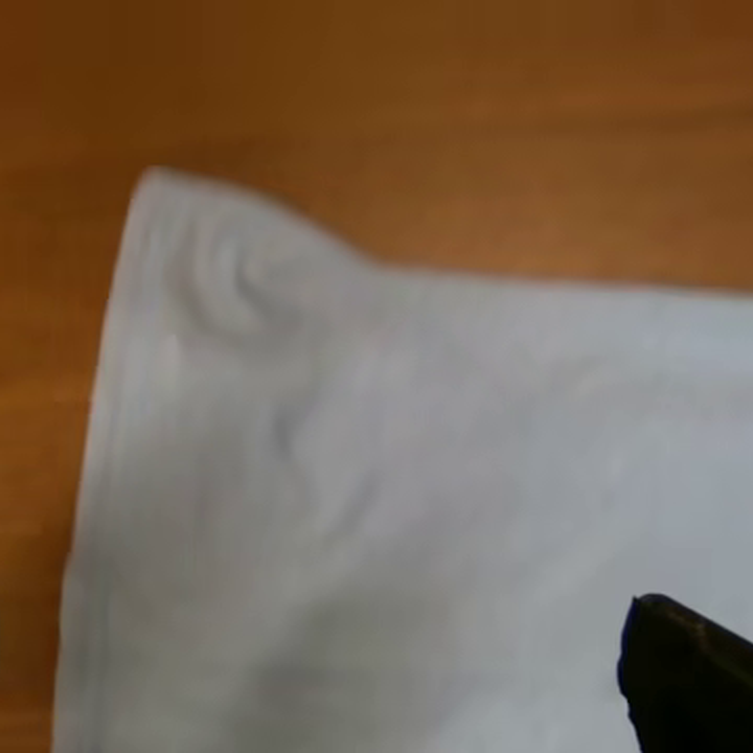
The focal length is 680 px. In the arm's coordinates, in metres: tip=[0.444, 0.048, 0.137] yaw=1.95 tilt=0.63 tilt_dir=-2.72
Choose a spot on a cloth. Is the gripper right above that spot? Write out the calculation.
Cloth: pixel (419, 459)
Spot straight below the gripper: (318, 546)
Gap right in the image ≈ 0.035 m
Gap up in the image ≈ 0.031 m
Image right, in the arm's axes = (cos(yaw), sin(yaw)) = (cos(1.95), sin(1.95)) = (-0.370, 0.929)
Image up, in the arm's axes = (-sin(yaw), cos(yaw)) = (-0.929, -0.370)
Move = gap right × image right + gap up × image up = 0.035 × (-0.370, 0.929) + 0.031 × (-0.929, -0.370) = (-0.042, 0.021) m
New position = tip + move = (0.444, 0.048) + (-0.042, 0.021) = (0.402, 0.069) m
Distance to move = √((-0.042)² + 0.021²) = 0.047 m
Lined up (within 0.02 m)? 0.047 ≥ 0.02, so no
